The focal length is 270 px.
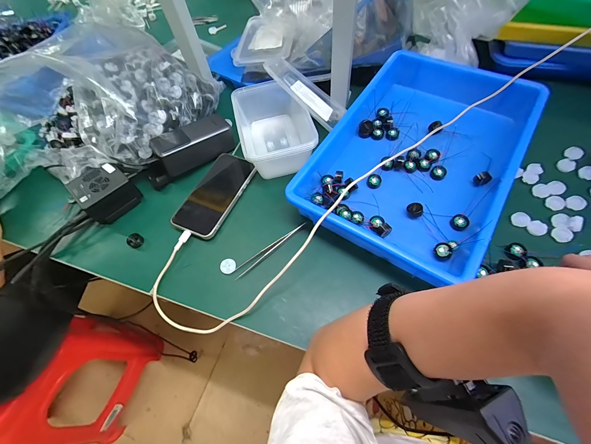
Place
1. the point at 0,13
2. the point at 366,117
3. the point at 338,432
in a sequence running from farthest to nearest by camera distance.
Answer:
the point at 0,13
the point at 366,117
the point at 338,432

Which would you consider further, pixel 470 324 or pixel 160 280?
pixel 160 280

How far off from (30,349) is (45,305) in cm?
9.1

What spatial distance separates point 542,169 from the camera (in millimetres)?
411

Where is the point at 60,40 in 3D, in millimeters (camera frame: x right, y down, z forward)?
(-419, -323, 481)

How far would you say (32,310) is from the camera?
0.582 metres

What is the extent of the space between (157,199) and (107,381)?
0.980 meters

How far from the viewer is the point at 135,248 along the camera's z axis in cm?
41.5

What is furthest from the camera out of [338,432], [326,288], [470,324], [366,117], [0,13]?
[0,13]

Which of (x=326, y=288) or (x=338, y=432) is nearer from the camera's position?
(x=338, y=432)

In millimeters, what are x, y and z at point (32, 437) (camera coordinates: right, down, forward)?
(-644, 528, 659)

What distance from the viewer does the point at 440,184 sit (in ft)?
1.335

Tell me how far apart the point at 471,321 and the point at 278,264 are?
0.290 meters

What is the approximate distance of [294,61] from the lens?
0.489 metres

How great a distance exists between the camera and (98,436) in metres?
0.829

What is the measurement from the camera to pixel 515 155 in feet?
1.166

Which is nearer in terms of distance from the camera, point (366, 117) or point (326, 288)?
point (326, 288)

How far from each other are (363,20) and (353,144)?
0.207 m

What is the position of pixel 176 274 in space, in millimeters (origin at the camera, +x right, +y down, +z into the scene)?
(-170, 76, 385)

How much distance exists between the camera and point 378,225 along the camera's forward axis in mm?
379

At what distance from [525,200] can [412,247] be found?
21.0 centimetres

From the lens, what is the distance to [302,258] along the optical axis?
1.229ft

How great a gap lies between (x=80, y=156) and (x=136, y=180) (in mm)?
90
